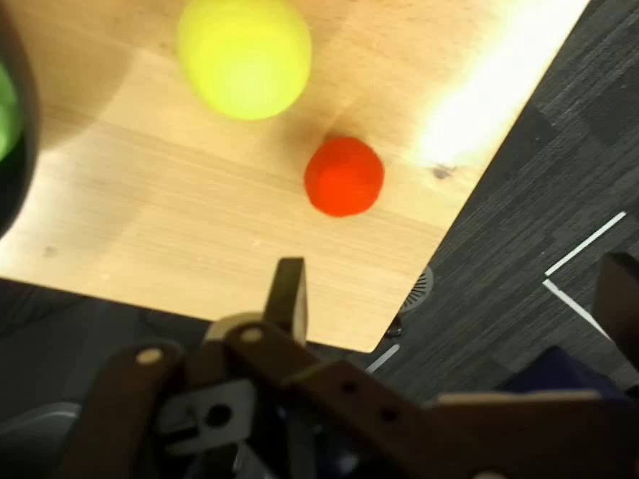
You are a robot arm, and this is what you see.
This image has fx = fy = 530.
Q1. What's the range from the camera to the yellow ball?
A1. 217 mm.

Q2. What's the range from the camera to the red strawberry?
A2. 279 mm.

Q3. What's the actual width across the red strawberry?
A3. 43 mm.

